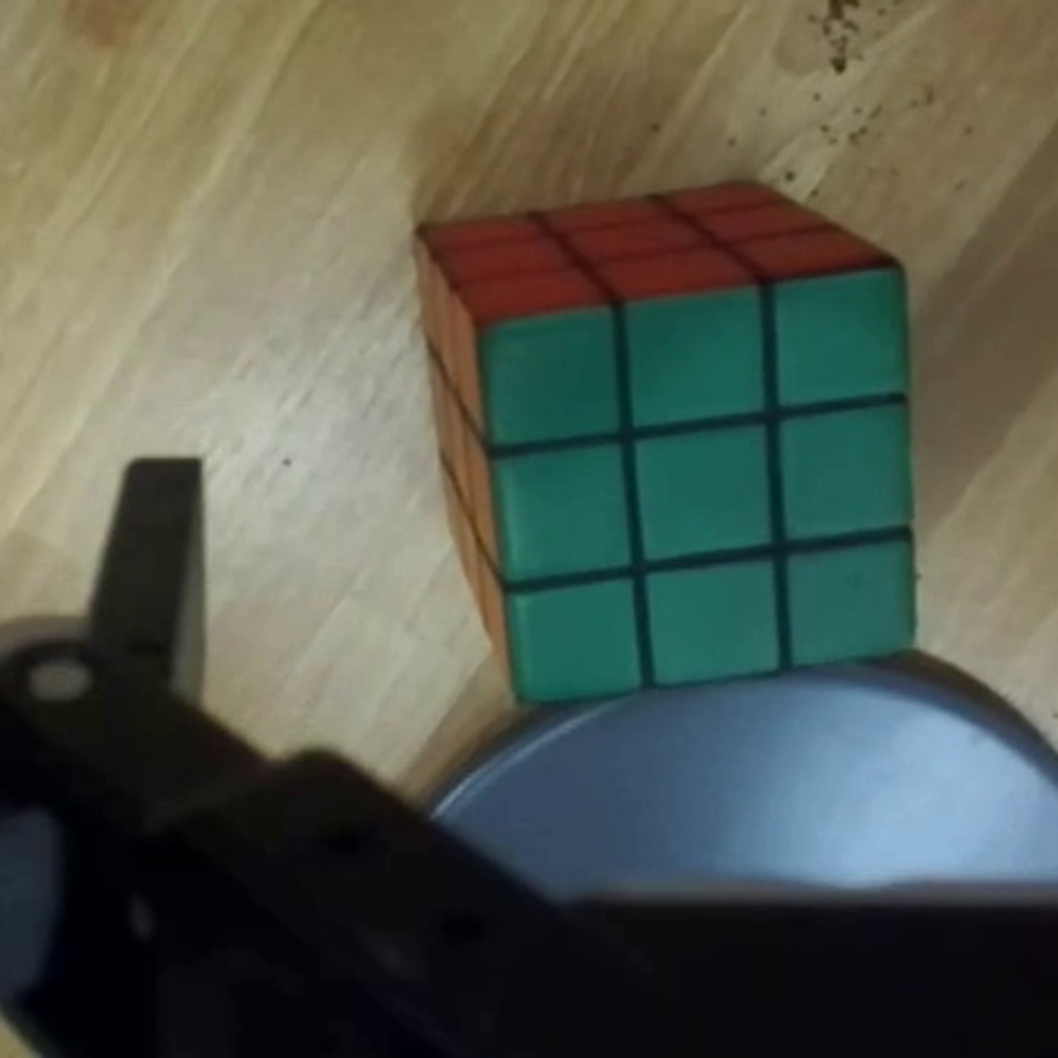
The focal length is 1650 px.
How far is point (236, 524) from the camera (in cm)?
26.7
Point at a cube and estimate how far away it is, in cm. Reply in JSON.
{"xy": [670, 367], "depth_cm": 20.6}
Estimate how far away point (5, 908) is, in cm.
11.5
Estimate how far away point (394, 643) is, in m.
0.275
